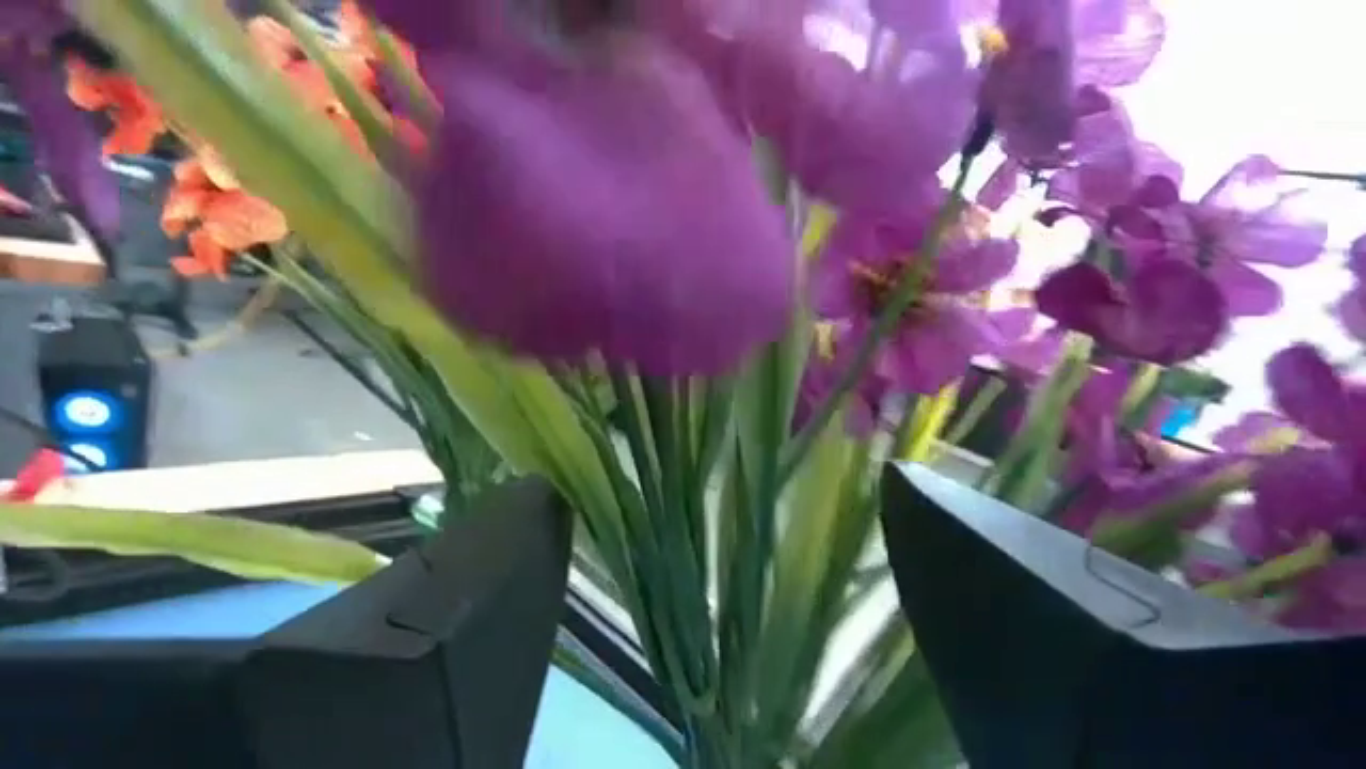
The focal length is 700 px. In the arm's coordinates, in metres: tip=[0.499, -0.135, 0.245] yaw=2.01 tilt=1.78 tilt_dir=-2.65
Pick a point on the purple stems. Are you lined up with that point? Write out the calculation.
Purple stems: at (726, 532)
Spot straight below the gripper: (746, 497)
Error right in the picture ≈ -0.002 m
Error up in the picture ≈ -0.002 m
Picture right, in the arm's axes = (cos(yaw), sin(yaw)) = (cos(2.01), sin(2.01)) = (-0.425, 0.905)
Picture up, in the arm's axes = (-sin(yaw), cos(yaw)) = (-0.905, -0.425)
Move = error right × picture right + error up × picture up = -0.002 × (-0.425, 0.905) + (-0.002) × (-0.905, -0.425) = (0.003, -0.001) m
Target = tip + move = (0.499, -0.135) + (0.003, -0.001) = (0.502, -0.136) m
Length of the move = √(0.003² + (-0.001)²) = 0.003 m
Lined up (within 0.02 m)? 0.003 < 0.02, so yes
